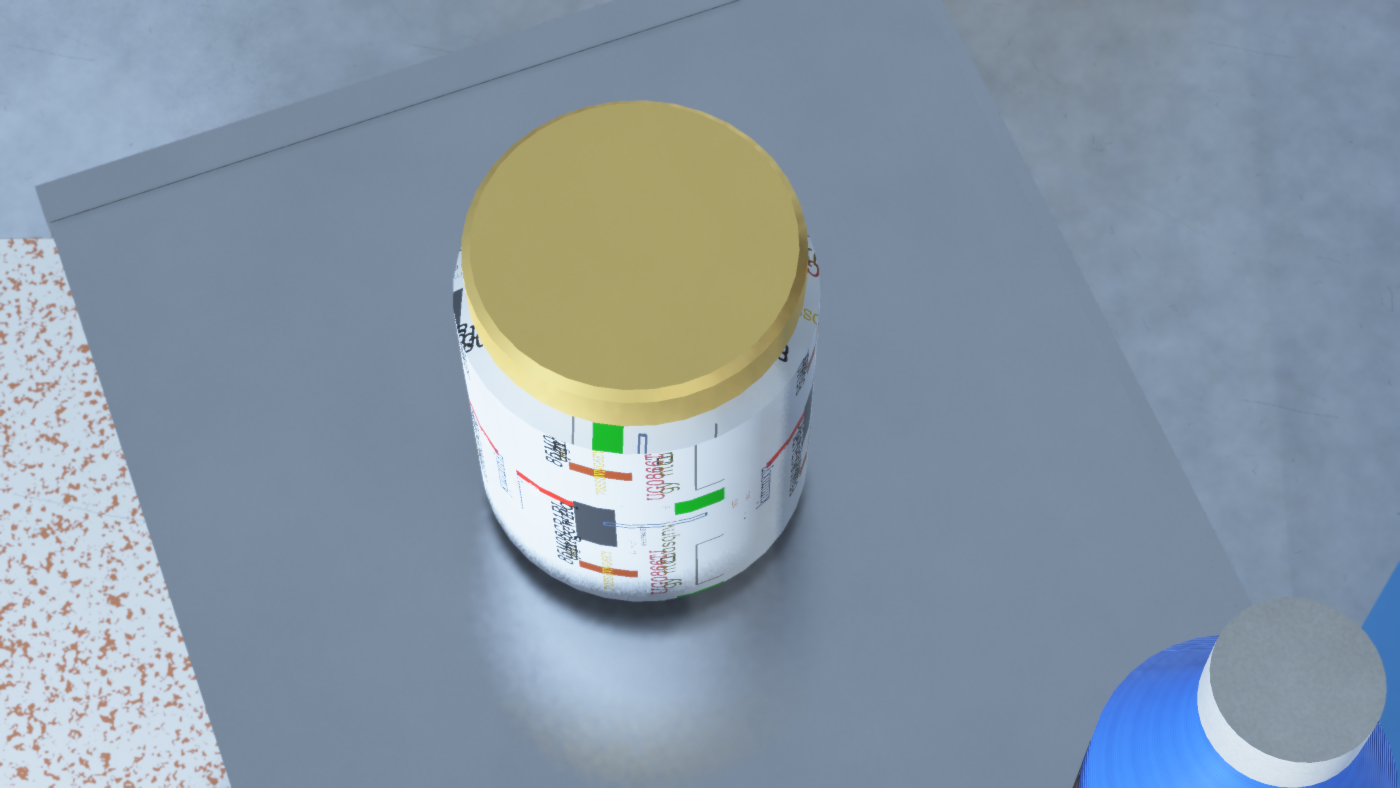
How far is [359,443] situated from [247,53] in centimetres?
192.5

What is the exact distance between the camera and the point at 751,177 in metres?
0.585

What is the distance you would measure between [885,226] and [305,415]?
0.156 meters

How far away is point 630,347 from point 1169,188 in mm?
1968

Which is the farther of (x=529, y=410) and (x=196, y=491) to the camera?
(x=196, y=491)

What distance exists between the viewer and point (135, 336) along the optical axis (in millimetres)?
690

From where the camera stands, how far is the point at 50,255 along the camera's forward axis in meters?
1.494

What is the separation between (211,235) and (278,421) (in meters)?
0.057

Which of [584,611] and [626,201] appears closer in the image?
[626,201]

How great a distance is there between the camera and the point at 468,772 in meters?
0.639

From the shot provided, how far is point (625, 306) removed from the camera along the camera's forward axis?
571 mm

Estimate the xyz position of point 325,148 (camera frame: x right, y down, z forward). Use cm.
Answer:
(-9.8, -6.4, 71.5)

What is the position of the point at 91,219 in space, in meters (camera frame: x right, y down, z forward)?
(-0.157, -0.045, 0.706)

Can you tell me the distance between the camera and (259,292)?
2.283ft

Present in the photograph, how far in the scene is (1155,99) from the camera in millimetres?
2519

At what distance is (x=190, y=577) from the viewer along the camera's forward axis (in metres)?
0.661

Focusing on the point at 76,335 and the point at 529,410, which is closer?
the point at 529,410
